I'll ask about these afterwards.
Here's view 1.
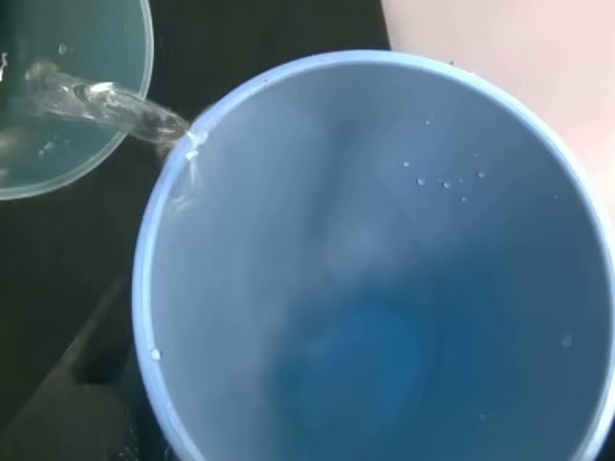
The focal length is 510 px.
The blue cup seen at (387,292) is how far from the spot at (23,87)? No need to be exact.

5 in

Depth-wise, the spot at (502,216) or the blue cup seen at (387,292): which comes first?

the spot at (502,216)

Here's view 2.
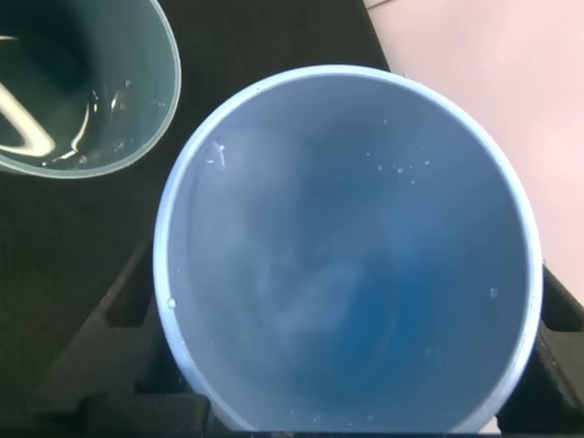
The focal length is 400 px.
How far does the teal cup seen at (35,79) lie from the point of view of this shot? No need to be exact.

7 in

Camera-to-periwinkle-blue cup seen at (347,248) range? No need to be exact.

5 in

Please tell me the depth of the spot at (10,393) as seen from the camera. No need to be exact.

8 in

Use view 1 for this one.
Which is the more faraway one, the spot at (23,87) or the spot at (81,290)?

the spot at (81,290)

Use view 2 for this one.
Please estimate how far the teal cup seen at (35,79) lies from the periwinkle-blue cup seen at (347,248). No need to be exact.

7 in

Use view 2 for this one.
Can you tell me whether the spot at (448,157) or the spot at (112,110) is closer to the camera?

the spot at (448,157)

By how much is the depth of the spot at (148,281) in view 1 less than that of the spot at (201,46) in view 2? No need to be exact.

7 in

